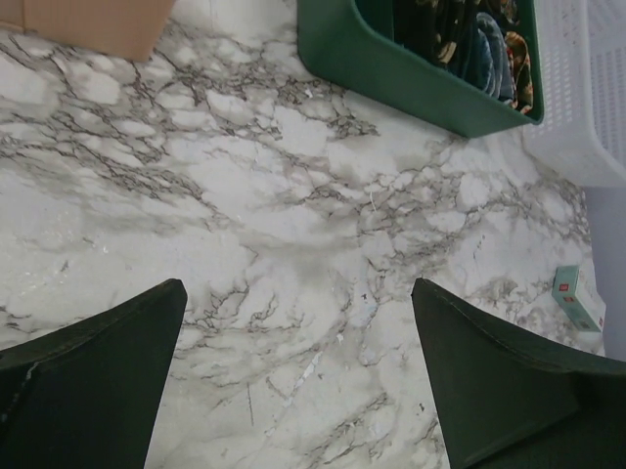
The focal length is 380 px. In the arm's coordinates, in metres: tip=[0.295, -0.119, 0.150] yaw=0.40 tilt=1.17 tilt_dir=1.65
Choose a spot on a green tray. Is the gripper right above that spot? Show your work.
Green tray: at (346, 46)
Where the gripper would land: (181, 298)
Offset right in the picture: about 0.099 m
Offset up in the picture: about 0.203 m
Picture right, in the arm's axes = (cos(yaw), sin(yaw)) = (cos(0.40), sin(0.40)) = (0.921, 0.389)
Picture up, in the arm's axes = (-sin(yaw), cos(yaw)) = (-0.389, 0.921)
Move = offset right * picture right + offset up * picture up = 0.099 * (0.921, 0.389) + 0.203 * (-0.389, 0.921) = (0.012, 0.225) m
Target = tip + move = (0.295, -0.119) + (0.012, 0.225) = (0.307, 0.106) m
Length of the move = sqrt(0.012^2 + 0.225^2) = 0.225 m
Lined up (within 0.02 m)? 0.225 >= 0.02, so no
